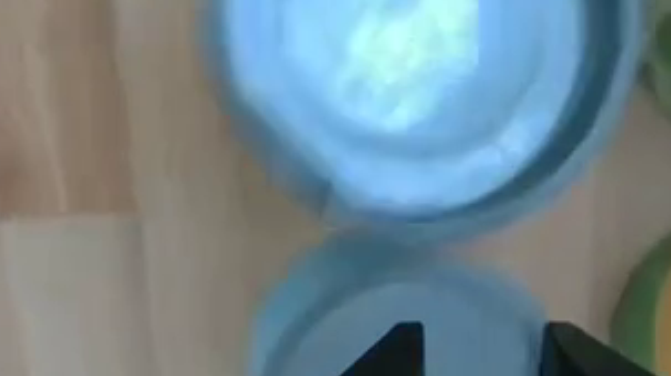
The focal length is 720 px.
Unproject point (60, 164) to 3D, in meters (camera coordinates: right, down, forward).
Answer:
(-0.069, -0.006, 0.195)

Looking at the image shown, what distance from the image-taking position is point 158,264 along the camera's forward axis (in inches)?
8.02

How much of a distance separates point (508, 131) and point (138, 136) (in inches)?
4.57

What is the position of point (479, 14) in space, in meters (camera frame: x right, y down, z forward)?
(0.022, -0.026, 0.108)

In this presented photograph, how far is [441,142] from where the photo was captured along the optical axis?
11.0 centimetres

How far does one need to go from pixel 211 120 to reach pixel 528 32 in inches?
2.82

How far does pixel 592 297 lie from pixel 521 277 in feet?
0.071

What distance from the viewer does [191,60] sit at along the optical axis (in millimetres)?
152

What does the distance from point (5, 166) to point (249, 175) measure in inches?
2.85

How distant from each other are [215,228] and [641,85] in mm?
108

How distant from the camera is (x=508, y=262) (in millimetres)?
173

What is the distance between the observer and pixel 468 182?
11.1 cm

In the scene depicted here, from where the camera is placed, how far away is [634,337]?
0.169 meters

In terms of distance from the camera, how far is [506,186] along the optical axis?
112mm

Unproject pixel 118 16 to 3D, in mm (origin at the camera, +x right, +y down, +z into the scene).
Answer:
(-54, -43, 192)

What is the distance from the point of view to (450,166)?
0.362 feet

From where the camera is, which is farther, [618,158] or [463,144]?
[618,158]

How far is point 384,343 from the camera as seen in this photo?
9.6 centimetres
